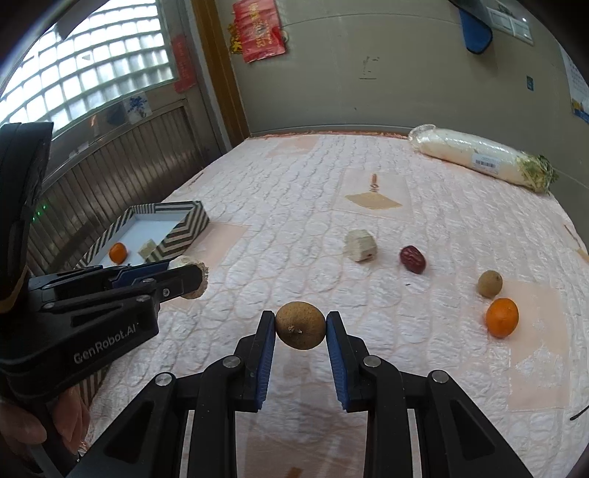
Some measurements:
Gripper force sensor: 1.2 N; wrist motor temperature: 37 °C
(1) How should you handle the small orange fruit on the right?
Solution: Gently, without squeezing hard.
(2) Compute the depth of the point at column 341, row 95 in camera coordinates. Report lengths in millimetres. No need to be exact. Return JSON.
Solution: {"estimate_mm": 562}
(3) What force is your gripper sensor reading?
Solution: The gripper force sensor reads 1.2 N.
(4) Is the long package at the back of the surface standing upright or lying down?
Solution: It is lying down on its side.
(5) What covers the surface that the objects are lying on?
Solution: It is covered with a pale, quilted cloth that has some patches on it.
